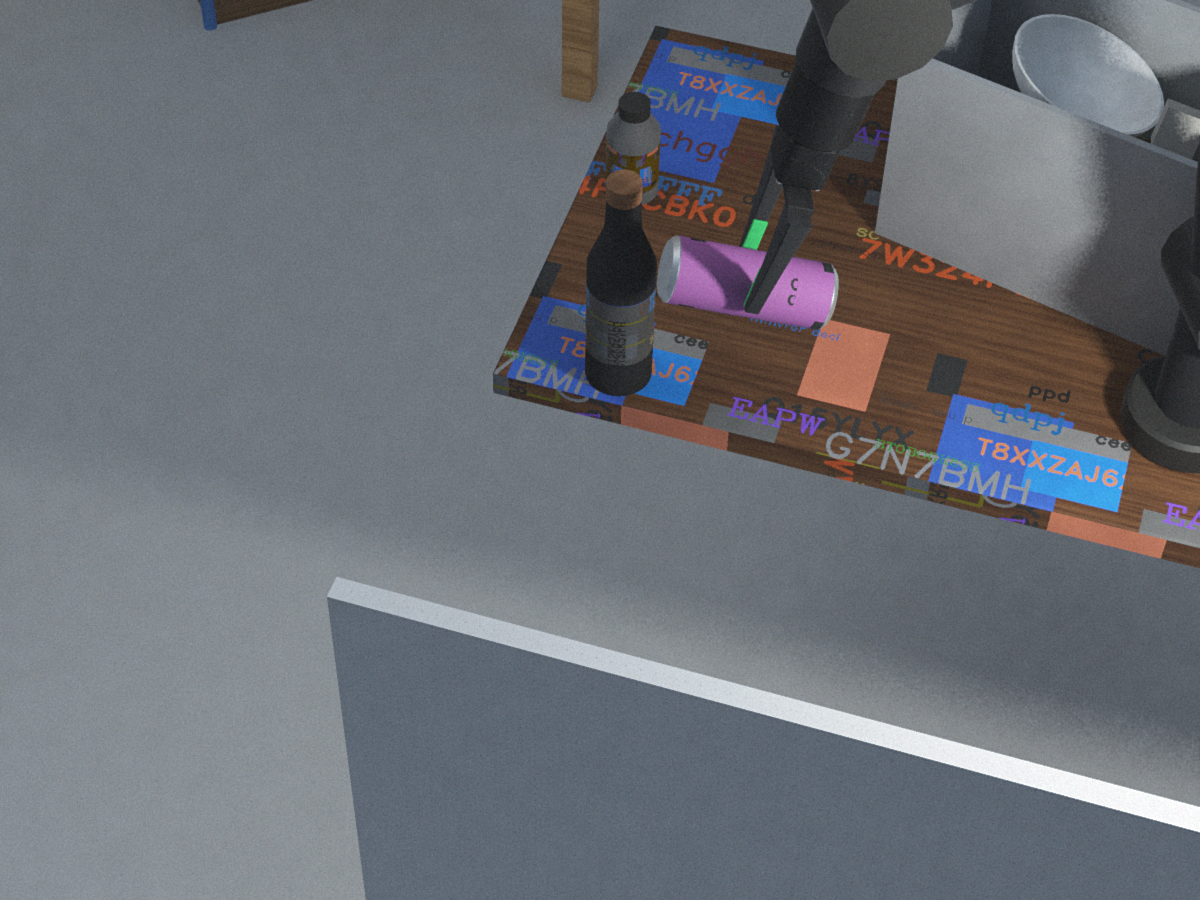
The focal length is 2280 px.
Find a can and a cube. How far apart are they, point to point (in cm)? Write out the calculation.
Can: at (734, 278), depth ≈ 175.2 cm
Cube: at (1177, 129), depth ≈ 197.7 cm
Difference in the image plane ≈ 42.3 cm
Depth difference = 197.7 - 175.2 = 22.5 cm
Total distance = √(difference in the image plane² + depth difference²) = √(42.3² + 22.5²) = 47.9 cm
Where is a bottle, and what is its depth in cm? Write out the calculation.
Location: (635, 142)
Opposite edges: (606, 147), (659, 148)
Size in pixels = √((659 - 606)² + (148 - 147)²) = 53 px
True size ≈ 5.0 cm
Depth = focal length × true size / size in pixels = 2280 × 5.0 / 53 = 215.1 cm
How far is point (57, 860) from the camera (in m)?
2.696
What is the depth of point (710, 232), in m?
2.162
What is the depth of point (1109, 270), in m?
2.036
